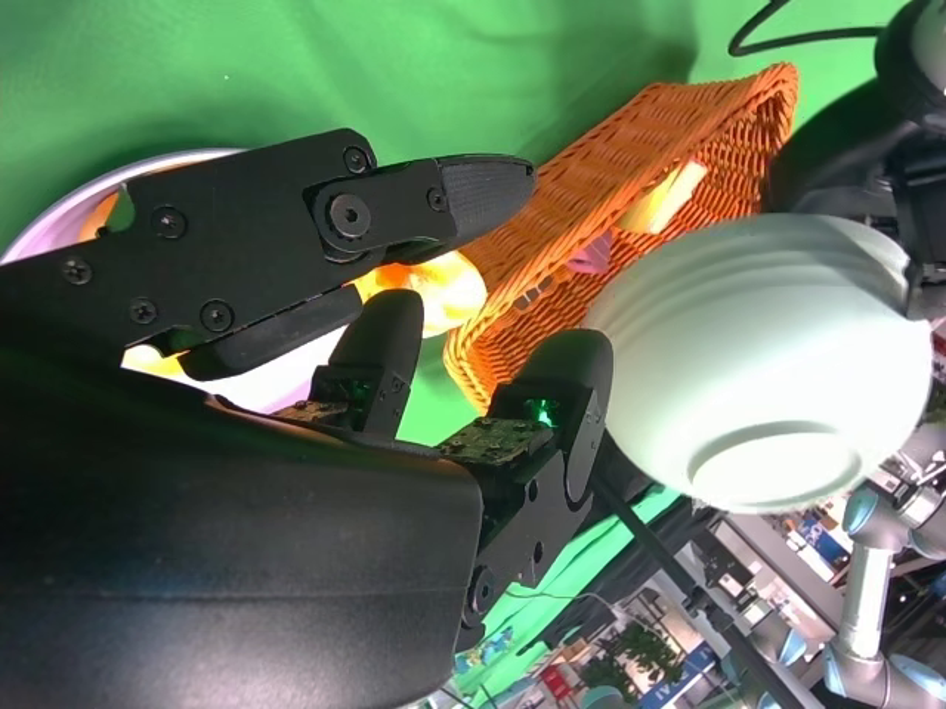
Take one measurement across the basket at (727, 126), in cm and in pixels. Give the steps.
Actual span ~ 27.3 cm
Opposite edges: (448, 335), (795, 81)
Span in pixels = sqrt((795 - 448)**2 + (335 - 81)**2) = 430 px
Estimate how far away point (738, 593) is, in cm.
133.1
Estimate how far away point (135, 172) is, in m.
0.233
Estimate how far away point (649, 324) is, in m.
0.310
